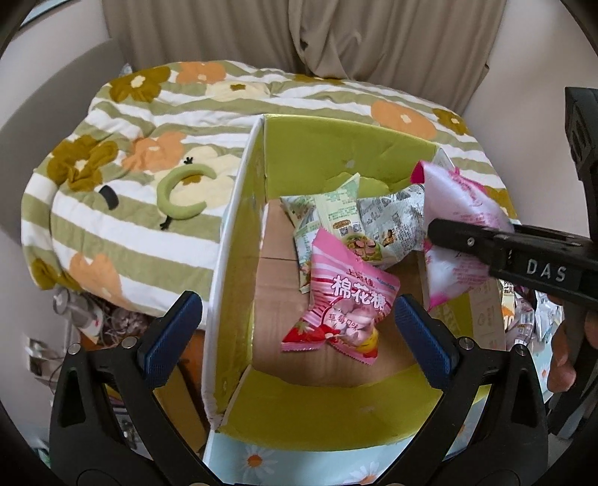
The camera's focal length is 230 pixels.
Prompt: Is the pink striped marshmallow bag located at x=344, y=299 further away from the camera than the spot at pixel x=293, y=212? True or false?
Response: false

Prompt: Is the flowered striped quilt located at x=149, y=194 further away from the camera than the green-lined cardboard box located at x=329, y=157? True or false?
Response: true

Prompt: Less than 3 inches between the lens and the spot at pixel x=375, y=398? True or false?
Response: false

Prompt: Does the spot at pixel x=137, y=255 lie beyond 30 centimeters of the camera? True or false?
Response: true

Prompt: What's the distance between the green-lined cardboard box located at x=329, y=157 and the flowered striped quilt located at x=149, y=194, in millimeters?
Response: around 518 millimeters

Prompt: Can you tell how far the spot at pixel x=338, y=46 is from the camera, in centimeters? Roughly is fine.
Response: around 82 centimeters

